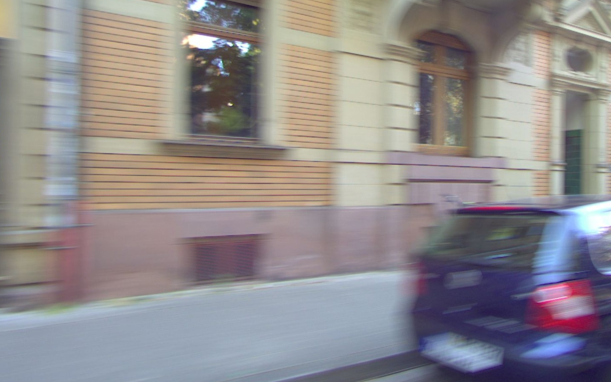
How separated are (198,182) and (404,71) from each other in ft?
11.5

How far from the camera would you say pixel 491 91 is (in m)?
7.59

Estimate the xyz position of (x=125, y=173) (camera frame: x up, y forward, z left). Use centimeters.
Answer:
(20, 536, 203)

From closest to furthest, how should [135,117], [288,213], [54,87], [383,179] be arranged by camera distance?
[54,87]
[135,117]
[288,213]
[383,179]

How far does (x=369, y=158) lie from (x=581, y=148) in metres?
5.79

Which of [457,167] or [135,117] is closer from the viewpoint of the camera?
[135,117]

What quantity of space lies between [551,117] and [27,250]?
8.74 metres

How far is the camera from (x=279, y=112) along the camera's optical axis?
605 cm

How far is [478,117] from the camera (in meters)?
7.61

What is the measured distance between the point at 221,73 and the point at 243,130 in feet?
17.2

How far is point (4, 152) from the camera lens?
4825 millimetres

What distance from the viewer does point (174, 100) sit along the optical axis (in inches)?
218

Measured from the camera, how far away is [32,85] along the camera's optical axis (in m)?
4.90

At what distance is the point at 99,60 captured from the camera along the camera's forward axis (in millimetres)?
5140

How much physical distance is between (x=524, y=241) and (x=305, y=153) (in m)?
3.14

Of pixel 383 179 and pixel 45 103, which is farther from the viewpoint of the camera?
pixel 383 179

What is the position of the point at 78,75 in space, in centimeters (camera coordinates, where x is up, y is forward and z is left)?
(119, 504, 240)

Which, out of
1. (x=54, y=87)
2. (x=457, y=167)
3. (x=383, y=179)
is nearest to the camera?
(x=54, y=87)

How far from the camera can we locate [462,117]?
774 cm

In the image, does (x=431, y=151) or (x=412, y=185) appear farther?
(x=431, y=151)

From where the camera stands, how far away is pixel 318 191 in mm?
6417

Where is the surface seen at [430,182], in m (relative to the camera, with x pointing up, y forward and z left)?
(0.13, 6.99, -1.99)

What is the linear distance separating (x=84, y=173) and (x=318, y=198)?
2.86 m
